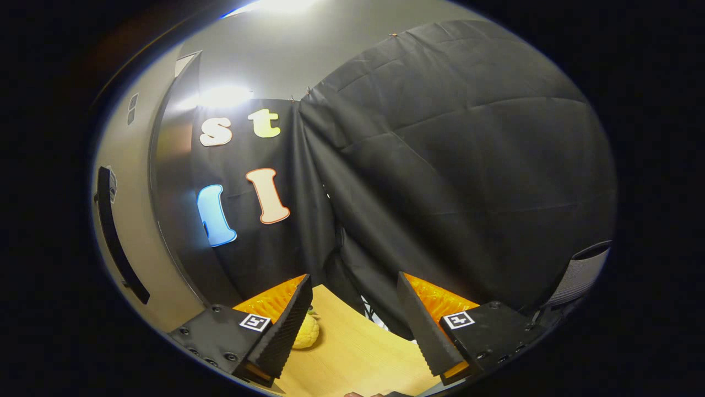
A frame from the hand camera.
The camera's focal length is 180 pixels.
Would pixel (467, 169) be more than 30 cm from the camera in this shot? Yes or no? Yes.
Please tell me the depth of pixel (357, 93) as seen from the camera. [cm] 70.1 cm.
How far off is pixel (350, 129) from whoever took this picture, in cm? 75.1 cm.
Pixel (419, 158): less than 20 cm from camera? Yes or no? No.
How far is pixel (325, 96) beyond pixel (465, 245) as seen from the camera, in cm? 37.7 cm.
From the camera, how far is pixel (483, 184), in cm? 41.8 cm.
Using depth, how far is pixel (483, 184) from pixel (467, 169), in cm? 7.3 cm.
